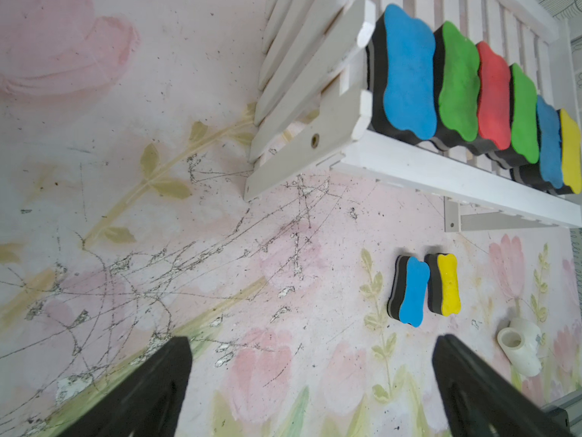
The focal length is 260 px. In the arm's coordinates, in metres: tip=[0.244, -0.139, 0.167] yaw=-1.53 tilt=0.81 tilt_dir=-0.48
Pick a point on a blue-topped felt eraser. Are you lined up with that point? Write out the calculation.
Blue-topped felt eraser: at (402, 40)
Going straight down, the gripper lands at: (234, 300)
Gap right in the image ≈ 0.053 m
Gap up in the image ≈ 0.142 m
Image right, in the arm's axes = (cos(yaw), sin(yaw)) = (cos(-1.53), sin(-1.53)) = (0.041, -0.999)
Image up, in the arm's axes = (-sin(yaw), cos(yaw)) = (0.999, 0.041)
Move = gap right · image right + gap up · image up = 0.053 · (0.041, -0.999) + 0.142 · (0.999, 0.041) = (0.144, -0.047) m
Goal = tip + move = (0.244, -0.139) + (0.144, -0.047) = (0.388, -0.186) m
Length of the move = √(0.144² + (-0.047)²) = 0.151 m
Lined up (within 0.02 m)? 0.151 ≥ 0.02, so no
